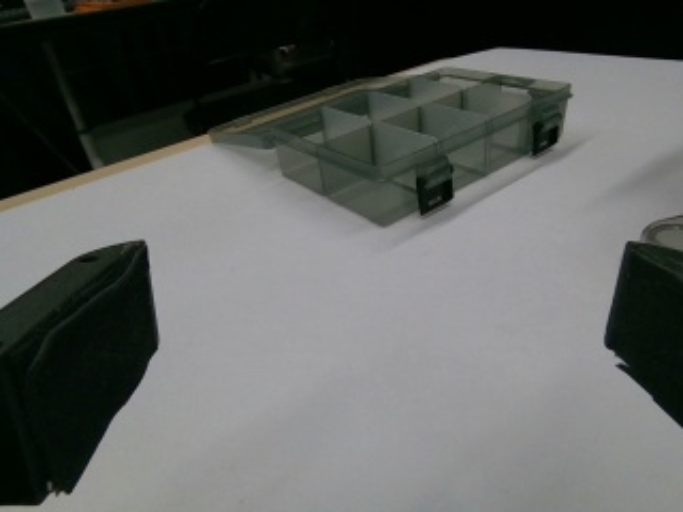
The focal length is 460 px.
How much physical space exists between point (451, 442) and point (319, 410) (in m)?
0.051

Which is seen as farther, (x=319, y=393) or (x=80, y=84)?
(x=80, y=84)

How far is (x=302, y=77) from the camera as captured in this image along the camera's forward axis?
1586mm

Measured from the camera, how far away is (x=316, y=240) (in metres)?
0.289

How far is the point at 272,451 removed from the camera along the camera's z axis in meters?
0.169

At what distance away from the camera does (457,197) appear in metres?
0.312

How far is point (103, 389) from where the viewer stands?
0.073m

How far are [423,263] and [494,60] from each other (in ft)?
1.674

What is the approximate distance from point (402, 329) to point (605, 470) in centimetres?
9.4

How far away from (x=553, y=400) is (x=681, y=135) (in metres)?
0.302

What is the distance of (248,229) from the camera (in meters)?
0.310

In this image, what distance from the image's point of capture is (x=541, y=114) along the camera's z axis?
33.3 cm

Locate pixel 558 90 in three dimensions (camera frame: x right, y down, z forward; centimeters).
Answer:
(16.0, -12.2, 33.8)

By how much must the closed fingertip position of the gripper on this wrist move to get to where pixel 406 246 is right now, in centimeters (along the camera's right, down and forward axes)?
(2.7, -0.8, 16.0)

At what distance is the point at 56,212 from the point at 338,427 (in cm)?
31.6

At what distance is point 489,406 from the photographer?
0.568 ft

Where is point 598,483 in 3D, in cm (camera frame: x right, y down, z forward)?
(8.2, 7.2, 14.4)

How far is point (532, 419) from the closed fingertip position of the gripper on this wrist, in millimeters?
98

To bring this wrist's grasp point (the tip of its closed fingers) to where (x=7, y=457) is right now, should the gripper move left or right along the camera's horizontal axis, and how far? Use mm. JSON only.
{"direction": "left", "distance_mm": 54}

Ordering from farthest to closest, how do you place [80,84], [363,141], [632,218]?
[80,84]
[363,141]
[632,218]

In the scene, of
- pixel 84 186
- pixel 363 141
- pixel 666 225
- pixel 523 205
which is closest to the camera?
pixel 666 225

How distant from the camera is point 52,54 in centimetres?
135.9

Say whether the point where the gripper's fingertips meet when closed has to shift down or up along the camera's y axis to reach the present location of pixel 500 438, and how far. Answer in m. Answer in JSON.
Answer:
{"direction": "down", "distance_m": 0.062}

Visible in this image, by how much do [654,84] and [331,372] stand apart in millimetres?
488

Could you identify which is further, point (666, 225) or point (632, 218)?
point (632, 218)

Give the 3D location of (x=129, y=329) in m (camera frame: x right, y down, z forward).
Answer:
(-0.036, 0.013, 0.079)
